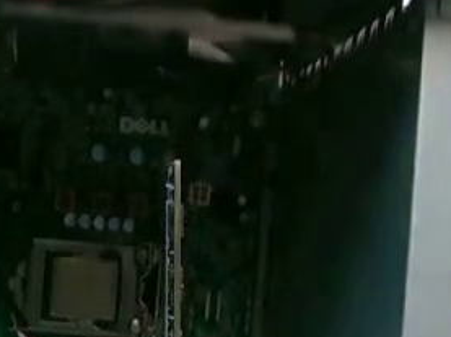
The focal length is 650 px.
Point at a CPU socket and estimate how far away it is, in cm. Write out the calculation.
Location: (82, 282)
Edges: (26, 285), (136, 294)
Apparent size = √((136 − 26)² + (294 − 285)²) = 110 px
Physical size ≈ 5.5 cm
Distance = focal length × physical size ÷ apparent size = 650 × 5.5 ÷ 110 = 32.5 cm
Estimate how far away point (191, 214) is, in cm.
32.9
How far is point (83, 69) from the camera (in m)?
0.30
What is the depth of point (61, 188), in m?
0.32
